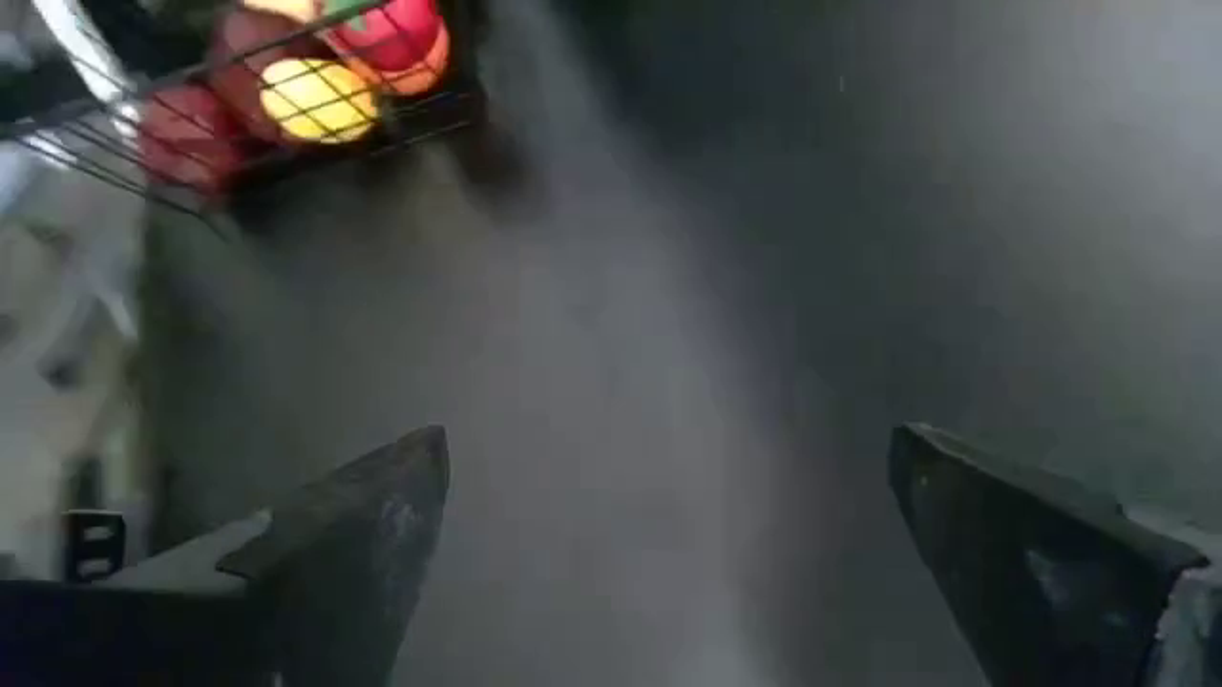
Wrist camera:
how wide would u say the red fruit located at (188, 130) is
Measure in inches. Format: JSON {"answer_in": 2.5}
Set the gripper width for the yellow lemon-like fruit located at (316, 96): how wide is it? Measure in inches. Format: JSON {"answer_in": 2.8}
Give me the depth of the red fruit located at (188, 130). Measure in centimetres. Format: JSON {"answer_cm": 40.7}
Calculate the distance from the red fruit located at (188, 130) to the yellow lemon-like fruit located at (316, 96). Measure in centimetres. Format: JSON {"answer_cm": 9.9}
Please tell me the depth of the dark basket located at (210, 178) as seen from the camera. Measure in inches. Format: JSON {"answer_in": 17.2}
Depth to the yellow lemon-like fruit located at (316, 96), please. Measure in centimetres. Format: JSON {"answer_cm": 38.7}
